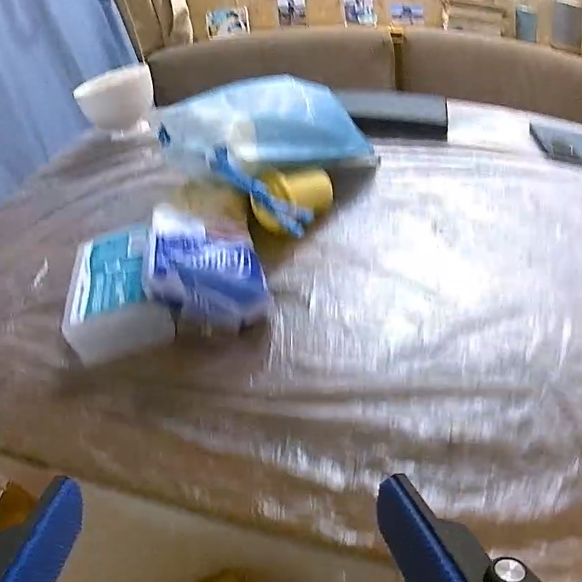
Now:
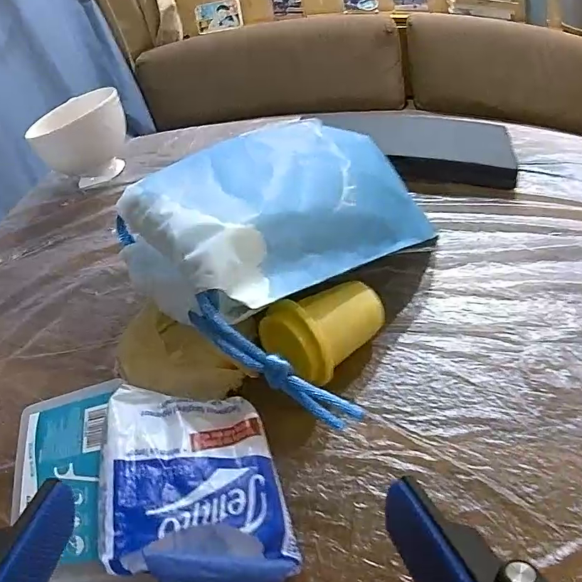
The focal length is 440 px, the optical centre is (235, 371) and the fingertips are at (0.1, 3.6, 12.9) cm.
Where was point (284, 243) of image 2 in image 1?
[268, 134]
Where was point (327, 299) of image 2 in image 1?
[295, 175]
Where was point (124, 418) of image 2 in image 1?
[163, 219]
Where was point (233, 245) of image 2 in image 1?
[236, 126]
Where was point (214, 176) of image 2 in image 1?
[226, 98]
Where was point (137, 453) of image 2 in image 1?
[171, 234]
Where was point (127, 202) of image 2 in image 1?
[169, 115]
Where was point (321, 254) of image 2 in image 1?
[292, 143]
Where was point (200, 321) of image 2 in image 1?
[216, 164]
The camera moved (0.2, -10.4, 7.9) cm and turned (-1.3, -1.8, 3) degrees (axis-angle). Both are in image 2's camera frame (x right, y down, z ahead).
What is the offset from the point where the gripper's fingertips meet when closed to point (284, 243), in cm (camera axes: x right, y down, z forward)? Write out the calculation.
In image 1: (268, 134)
Lens distortion: too large to triangulate
Depth ≈ 15.5 cm
Right of the camera ≈ 1.8 cm
Down from the camera ≈ -4.7 cm
Offset = (right, down, depth) - fingertips = (1.8, -4.7, 15.5) - (0.1, 3.6, 12.9) = (1.7, -8.3, 2.6) cm
Between the fingers? no
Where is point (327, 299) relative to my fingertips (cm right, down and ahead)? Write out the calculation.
In image 1: (295, 175)
Lens distortion: too large to triangulate
Depth ≈ 17.7 cm
Right of the camera = (x - centre x) × depth / focal length = (327 - 235) × 17.7 / 440 = 3.7 cm
Down from the camera = (y - centre y) × depth / focal length = (299 - 371) × 17.7 / 440 = -2.9 cm
Offset = (right, down, depth) - fingertips = (3.7, -2.9, 17.7) - (0.1, 3.6, 12.9) = (3.6, -6.5, 4.8) cm
Between the fingers? no
